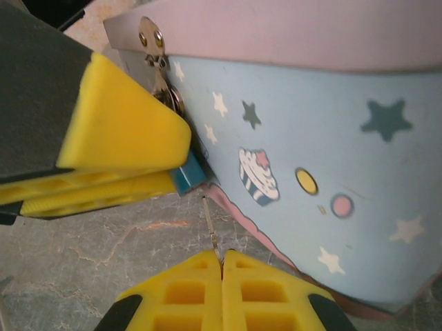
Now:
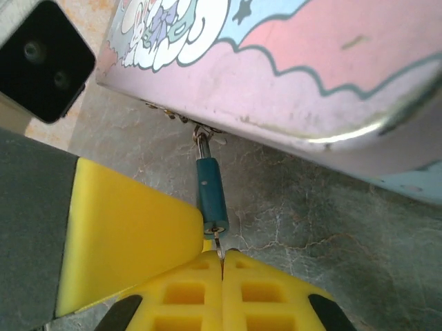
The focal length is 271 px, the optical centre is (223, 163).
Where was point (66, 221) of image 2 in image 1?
moved
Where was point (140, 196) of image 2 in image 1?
moved
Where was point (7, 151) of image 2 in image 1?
moved
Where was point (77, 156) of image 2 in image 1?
moved
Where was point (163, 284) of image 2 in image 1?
on the gripper
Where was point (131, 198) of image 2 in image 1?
moved
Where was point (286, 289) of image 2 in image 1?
on the gripper
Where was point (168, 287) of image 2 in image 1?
on the gripper
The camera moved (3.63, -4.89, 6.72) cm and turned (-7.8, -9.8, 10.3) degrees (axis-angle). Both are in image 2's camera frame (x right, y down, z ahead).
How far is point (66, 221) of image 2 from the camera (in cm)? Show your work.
Same point in image 1: it moved, so can't triangulate
Depth by eye ≈ 6.0 cm
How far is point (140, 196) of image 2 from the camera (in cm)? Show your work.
Same point in image 1: it moved, so can't triangulate
Depth by eye ≈ 7.2 cm
